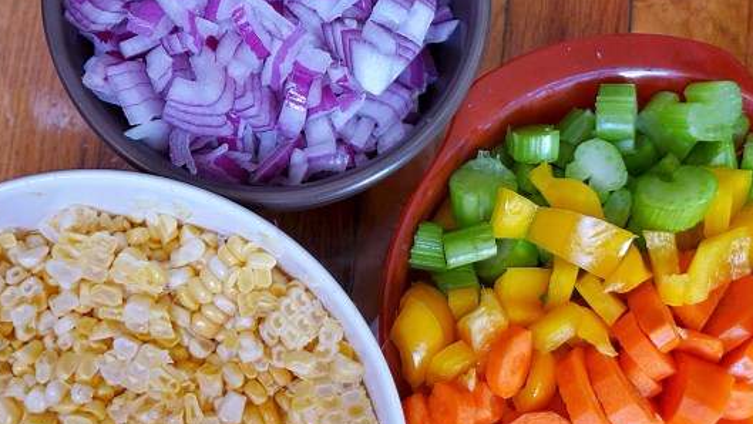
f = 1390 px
Q1. What distance separates the celery piece seen at x=673, y=198 from the camera?
A1. 0.424 m or so.

Q2. Estimate depth: the surface at x=47, y=302.
A2. The depth is 0.420 m.

Q3. distance from camera to the yellow bell pepper piece seen at x=580, y=239?
A3. The camera is 0.421 m from the yellow bell pepper piece seen at x=580, y=239.

